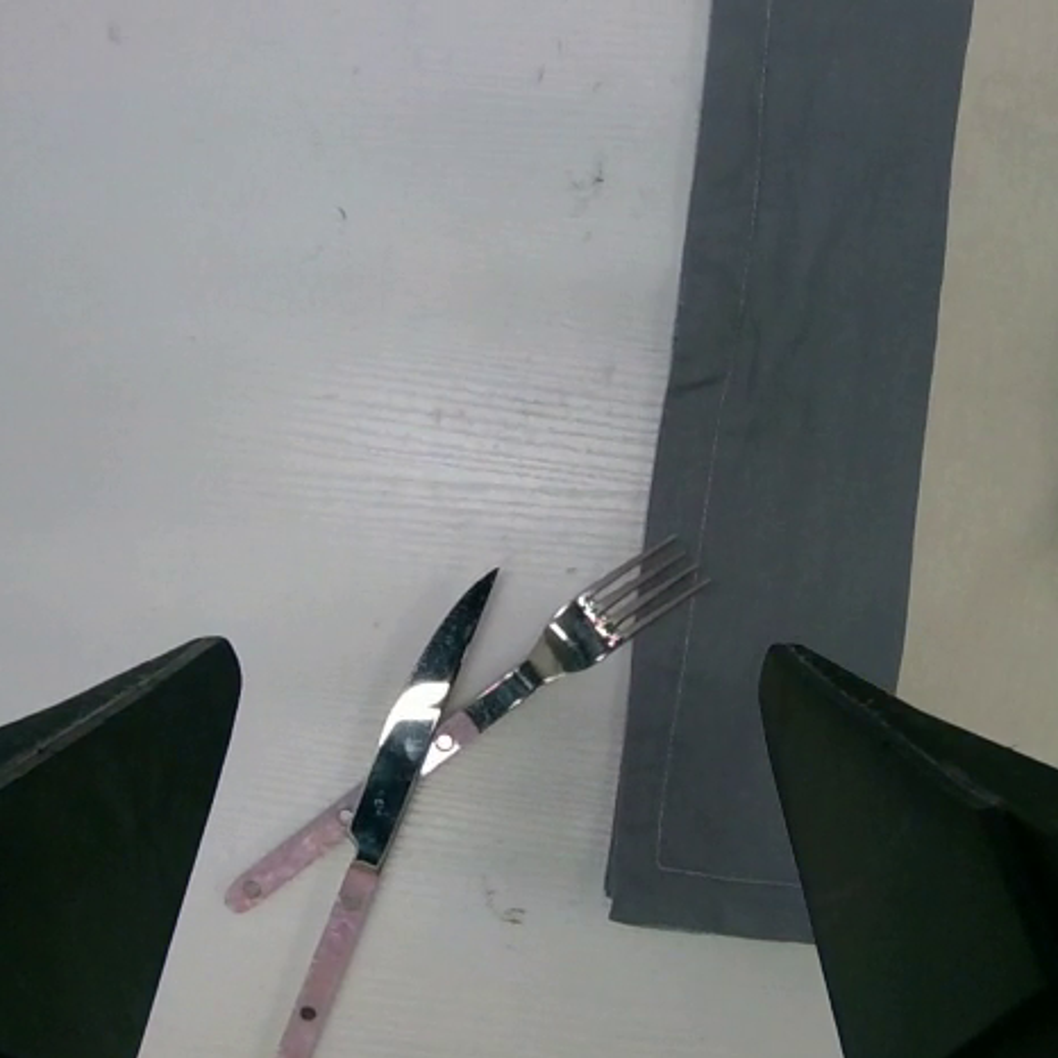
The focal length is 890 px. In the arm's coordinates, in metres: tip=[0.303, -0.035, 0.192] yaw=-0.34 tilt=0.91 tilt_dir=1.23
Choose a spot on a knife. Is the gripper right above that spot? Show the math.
Knife: pixel (409, 761)
Going straight down, the gripper lands at: (522, 619)
Error right in the picture ≈ -0.040 m
Error up in the picture ≈ -0.051 m
Picture right, in the arm's axes = (cos(yaw), sin(yaw)) = (cos(-0.34), sin(-0.34)) = (0.943, -0.333)
Picture up, in the arm's axes = (-sin(yaw), cos(yaw)) = (0.333, 0.943)
Move = error right · picture right + error up · picture up = -0.040 · (0.943, -0.333) + (-0.051) · (0.333, 0.943) = (-0.055, -0.035) m
New position = tip + move = (0.303, -0.035) + (-0.055, -0.035) = (0.248, -0.070) m
Length of the move = √((-0.055)² + (-0.035)²) = 0.065 m
Lined up (within 0.02 m)? 0.065 ≥ 0.02, so no
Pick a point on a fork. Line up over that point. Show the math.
Fork: pixel (598, 618)
Going straight down, the gripper lands at: (522, 619)
Error right in the picture ≈ 0.028 m
Error up in the picture ≈ 0.001 m
Picture right, in the arm's axes = (cos(yaw), sin(yaw)) = (cos(-0.34), sin(-0.34)) = (0.943, -0.333)
Picture up, in the arm's axes = (-sin(yaw), cos(yaw)) = (0.333, 0.943)
Move = error right · picture right + error up · picture up = 0.028 · (0.943, -0.333) + 0.001 · (0.333, 0.943) = (0.027, -0.008) m
New position = tip + move = (0.303, -0.035) + (0.027, -0.008) = (0.330, -0.043) m
Length of the move = √(0.027² + (-0.008)²) = 0.028 m
Lined up already (within 0.02 m)? 0.028 ≥ 0.02, so no
